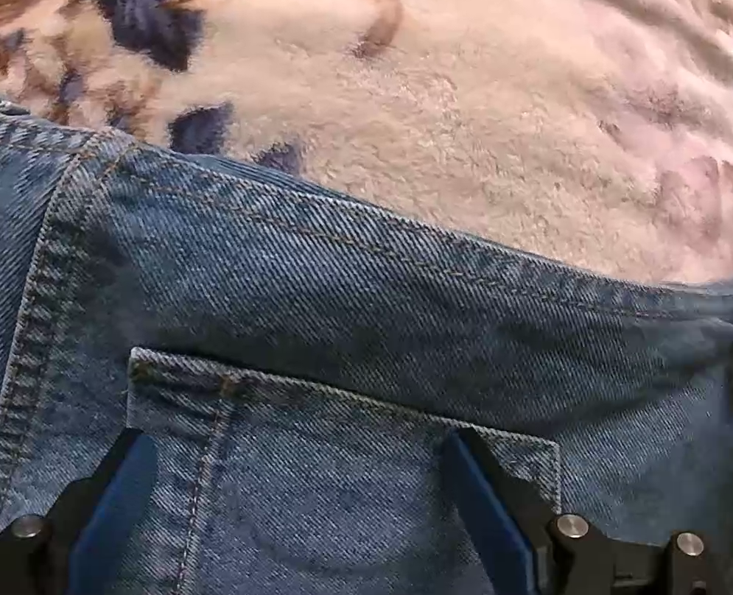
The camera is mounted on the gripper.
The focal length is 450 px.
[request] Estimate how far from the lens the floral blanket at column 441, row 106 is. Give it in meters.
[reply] I'd estimate 0.144 meters.
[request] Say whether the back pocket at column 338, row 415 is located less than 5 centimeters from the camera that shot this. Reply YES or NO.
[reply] NO
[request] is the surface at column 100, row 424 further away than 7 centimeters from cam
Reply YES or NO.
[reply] YES
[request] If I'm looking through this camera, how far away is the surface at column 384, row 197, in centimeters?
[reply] It's roughly 14.2 centimeters from the lens.
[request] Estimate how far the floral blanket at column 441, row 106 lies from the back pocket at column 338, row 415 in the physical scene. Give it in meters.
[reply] 0.105 meters or so.
